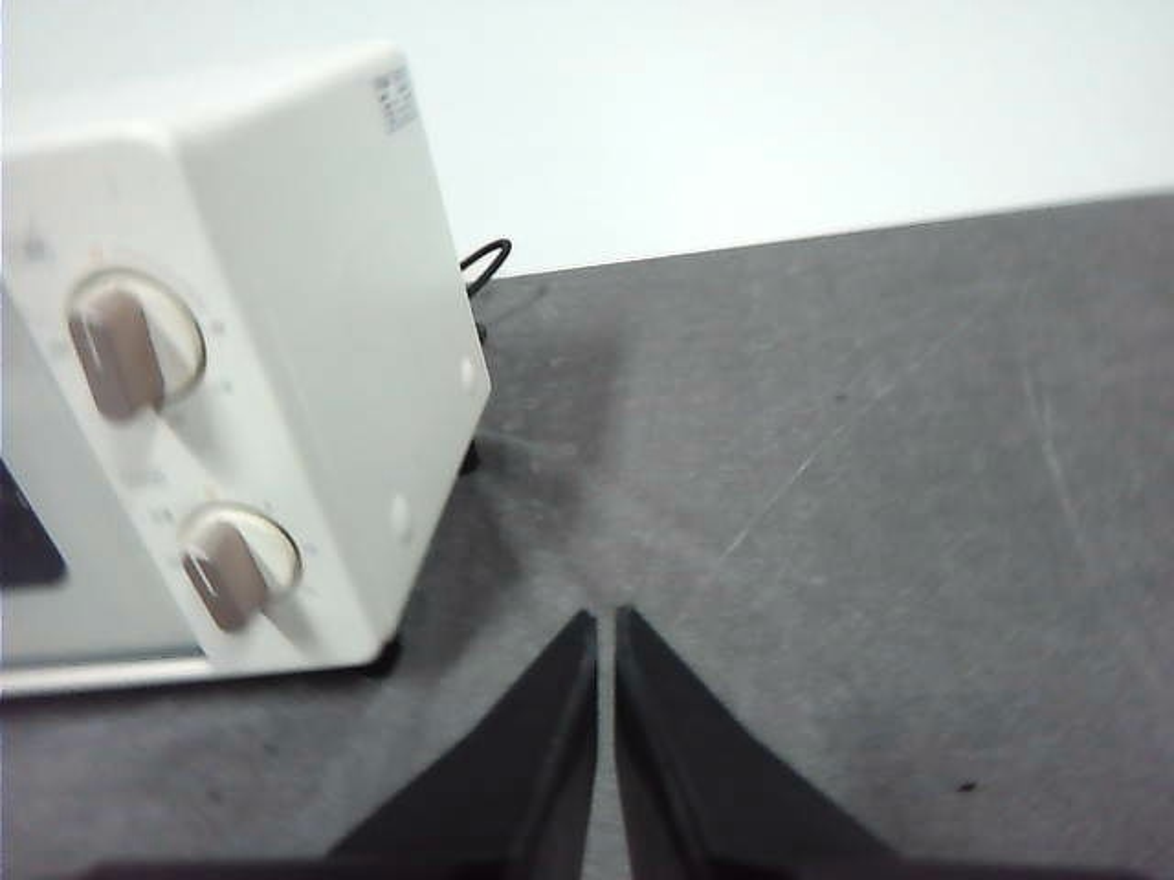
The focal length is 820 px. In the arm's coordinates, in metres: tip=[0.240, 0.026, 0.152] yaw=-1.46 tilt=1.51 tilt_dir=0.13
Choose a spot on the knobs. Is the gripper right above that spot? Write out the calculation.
Knobs: at (120, 347)
Spot straight below the gripper: below the image
Error right in the image ≈ -0.120 m
Error up in the image ≈ 0.106 m
Image right, in the arm's axes = (cos(yaw), sin(yaw)) = (cos(-1.46), sin(-1.46)) = (0.111, -0.994)
Image up, in the arm's axes = (-sin(yaw), cos(yaw)) = (0.994, 0.111)
Move = error right · image right + error up · image up = -0.120 · (0.111, -0.994) + 0.106 · (0.994, 0.111) = (0.092, 0.131) m
New position = tip + move = (0.240, 0.026) + (0.092, 0.131) = (0.332, 0.157) m
Distance to move = √(0.092² + 0.131²) = 0.160 m
Lined up (within 0.02 m)? 0.160 ≥ 0.02, so no
